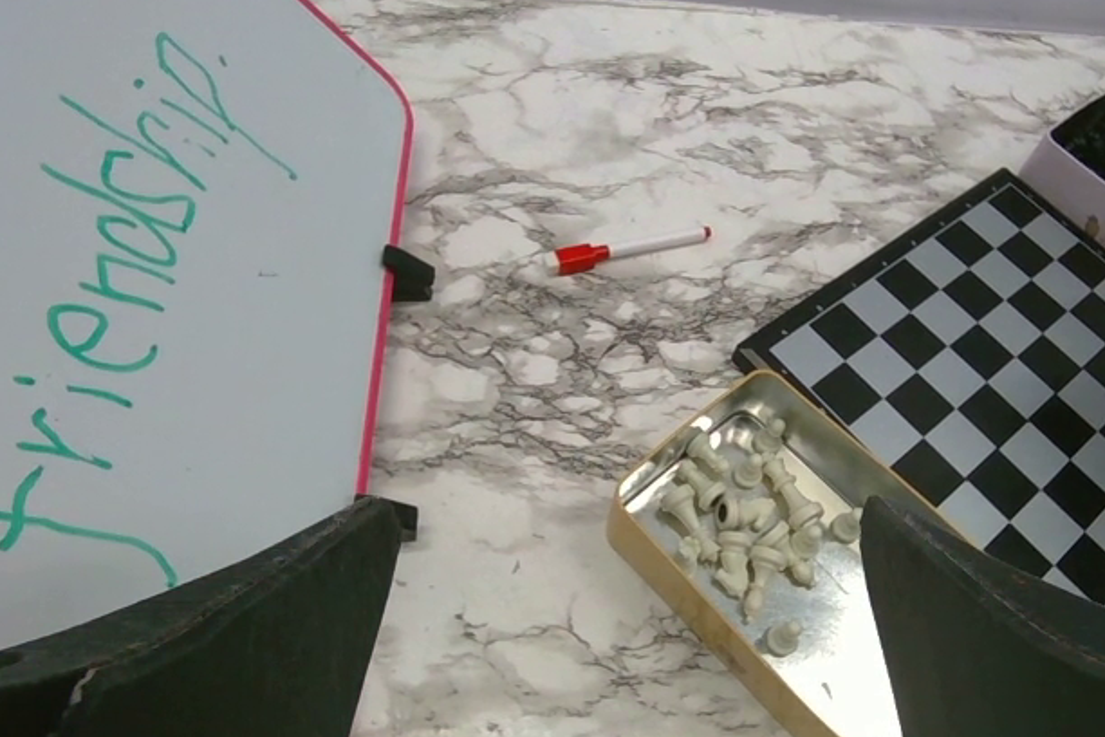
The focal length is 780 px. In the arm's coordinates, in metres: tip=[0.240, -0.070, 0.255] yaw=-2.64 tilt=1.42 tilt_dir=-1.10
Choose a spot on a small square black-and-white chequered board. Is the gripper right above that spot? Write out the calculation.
Small square black-and-white chequered board: at (1010, 369)
Where the gripper would land: (568, 733)
Gap right in the picture ≈ 0.258 m
Gap up in the picture ≈ 0.209 m
Picture right, in the arm's axes = (cos(yaw), sin(yaw)) = (cos(-2.64), sin(-2.64)) = (-0.877, -0.481)
Picture up, in the arm's axes = (-sin(yaw), cos(yaw)) = (0.481, -0.877)
Move = gap right × picture right + gap up × picture up = 0.258 × (-0.877, -0.481) + 0.209 × (0.481, -0.877) = (-0.126, -0.307) m
New position = tip + move = (0.240, -0.070) + (-0.126, -0.307) = (0.114, -0.377) m
Distance to move = √((-0.126)² + (-0.307)²) = 0.332 m
Lined up (within 0.02 m)? 0.332 ≥ 0.02, so no
